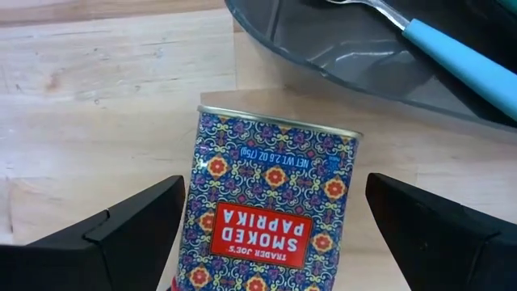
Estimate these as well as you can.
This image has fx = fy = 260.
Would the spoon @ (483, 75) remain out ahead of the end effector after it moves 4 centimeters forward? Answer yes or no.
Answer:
no
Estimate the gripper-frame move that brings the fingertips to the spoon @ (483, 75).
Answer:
9 centimeters right / 4 centimeters up / 2 centimeters forward
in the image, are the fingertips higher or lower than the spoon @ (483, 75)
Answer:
lower
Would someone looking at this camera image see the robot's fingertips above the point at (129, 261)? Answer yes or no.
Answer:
yes
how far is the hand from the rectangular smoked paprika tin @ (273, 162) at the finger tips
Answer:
2 centimeters
